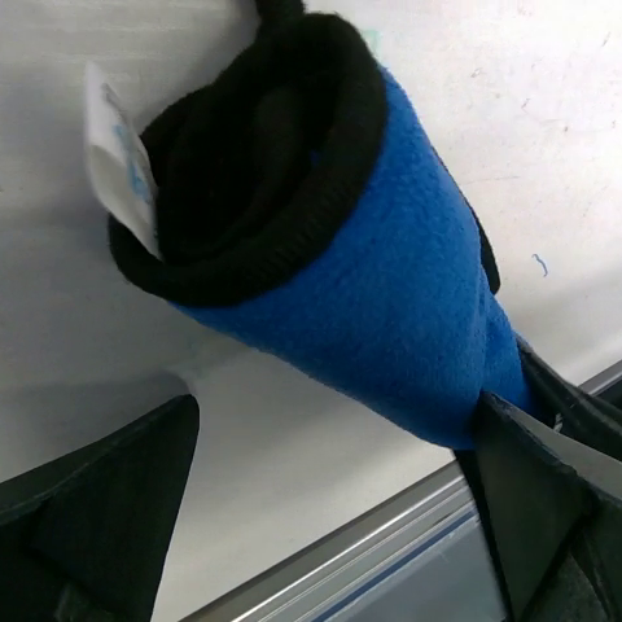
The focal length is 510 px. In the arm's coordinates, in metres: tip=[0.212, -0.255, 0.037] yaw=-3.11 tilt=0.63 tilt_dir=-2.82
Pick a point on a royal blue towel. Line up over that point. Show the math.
Royal blue towel: pixel (322, 239)
Going straight down, the gripper lands at: (288, 345)
Gap right in the image ≈ -0.017 m, ignoring height (the point only appears right of the landing spot because of the viewpoint)
Gap up in the image ≈ 0.071 m
Image right, in the arm's axes = (cos(yaw), sin(yaw)) = (cos(-3.11), sin(-3.11)) = (-1.000, -0.032)
Image up, in the arm's axes = (-sin(yaw), cos(yaw)) = (0.032, -1.000)
Move = gap right × image right + gap up × image up = -0.017 × (-1.000, -0.032) + 0.071 × (0.032, -1.000) = (0.019, -0.070) m
New position = tip + move = (0.212, -0.255) + (0.019, -0.070) = (0.231, -0.325) m
Distance to move = √(0.019² + (-0.070)²) = 0.073 m
Lined up before moving (within 0.02 m)? 0.073 ≥ 0.02, so no
